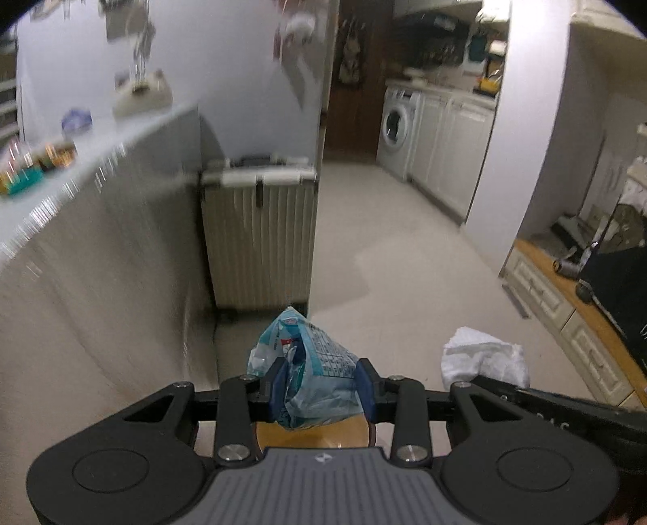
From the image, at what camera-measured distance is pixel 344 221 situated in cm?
179.1

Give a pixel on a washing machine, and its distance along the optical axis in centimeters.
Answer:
(396, 125), 236.3 centimeters

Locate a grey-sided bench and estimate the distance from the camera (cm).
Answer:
(101, 250), 23.9 cm

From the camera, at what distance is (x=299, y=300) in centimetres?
109.4

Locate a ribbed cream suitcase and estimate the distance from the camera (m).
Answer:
(261,238), 0.895 m

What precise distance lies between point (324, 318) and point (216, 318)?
0.405 m

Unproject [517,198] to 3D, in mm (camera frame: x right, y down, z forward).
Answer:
(1016, -507, 1281)

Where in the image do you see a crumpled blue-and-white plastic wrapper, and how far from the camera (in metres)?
[311, 364], 0.136 metres

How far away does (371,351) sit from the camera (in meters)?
1.041

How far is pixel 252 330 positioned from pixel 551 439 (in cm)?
106.1

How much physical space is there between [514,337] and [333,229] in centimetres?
111.6

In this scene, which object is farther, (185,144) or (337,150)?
(337,150)

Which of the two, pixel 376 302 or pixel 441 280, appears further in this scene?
pixel 441 280

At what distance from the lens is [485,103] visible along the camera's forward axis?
1.327 m

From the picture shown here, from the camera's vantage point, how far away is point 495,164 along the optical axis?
4.552ft

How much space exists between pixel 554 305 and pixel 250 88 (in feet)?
5.083

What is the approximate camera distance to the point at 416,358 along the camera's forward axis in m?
1.028

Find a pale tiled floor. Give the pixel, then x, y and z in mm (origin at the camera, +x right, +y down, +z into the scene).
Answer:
(404, 263), at (416, -165, 1495)

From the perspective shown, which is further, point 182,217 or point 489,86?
point 489,86

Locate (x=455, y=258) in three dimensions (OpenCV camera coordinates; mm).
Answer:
(753, -209, 1586)

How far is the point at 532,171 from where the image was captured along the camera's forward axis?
1.138m

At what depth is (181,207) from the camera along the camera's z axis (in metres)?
0.602
